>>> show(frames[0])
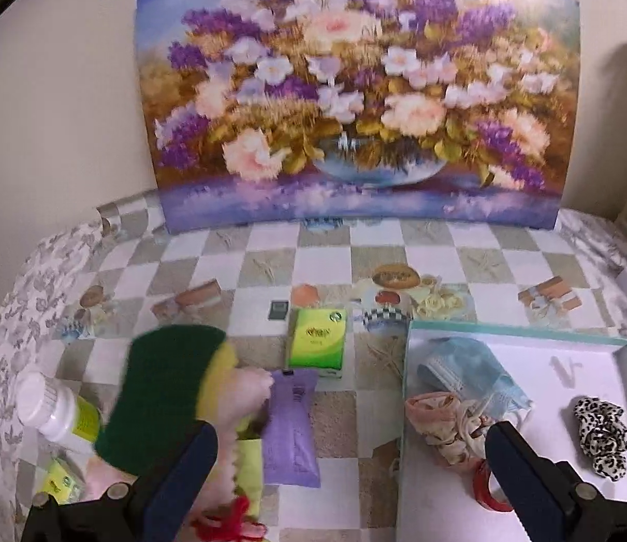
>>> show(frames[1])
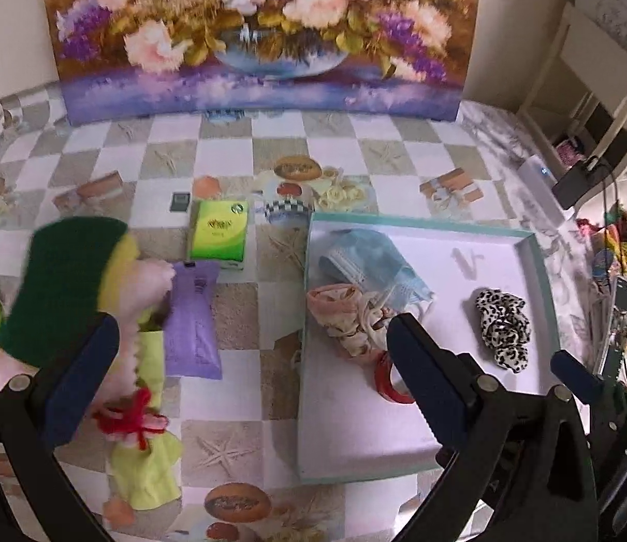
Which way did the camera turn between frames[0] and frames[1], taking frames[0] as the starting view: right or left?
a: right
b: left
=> a
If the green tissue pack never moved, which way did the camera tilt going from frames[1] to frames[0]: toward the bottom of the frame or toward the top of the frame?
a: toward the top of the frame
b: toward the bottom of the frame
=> a
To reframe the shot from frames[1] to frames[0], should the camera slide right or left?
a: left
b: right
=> a
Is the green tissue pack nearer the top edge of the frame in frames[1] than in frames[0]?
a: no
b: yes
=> b
